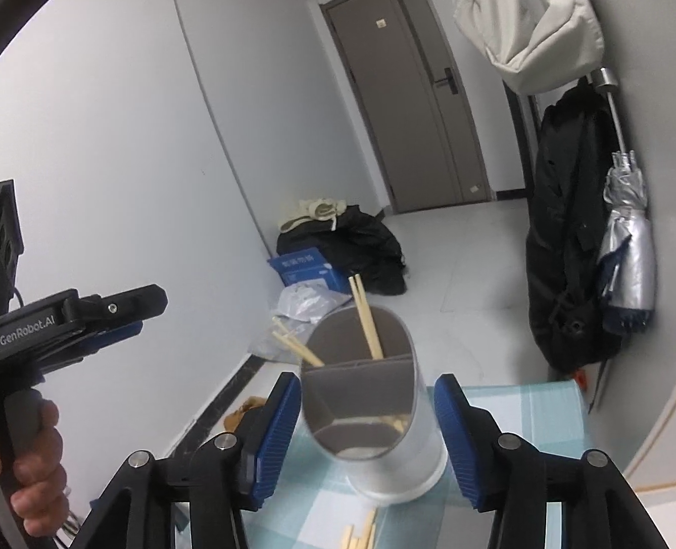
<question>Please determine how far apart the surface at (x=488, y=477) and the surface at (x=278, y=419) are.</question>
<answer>Approximately 68 millimeters.</answer>
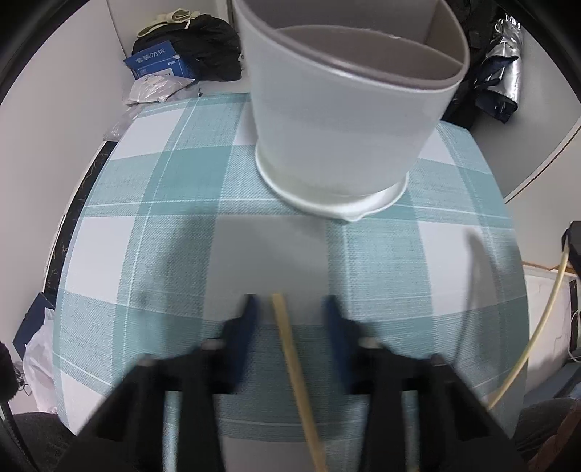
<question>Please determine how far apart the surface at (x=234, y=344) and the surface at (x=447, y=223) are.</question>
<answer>Approximately 172 millimeters.</answer>
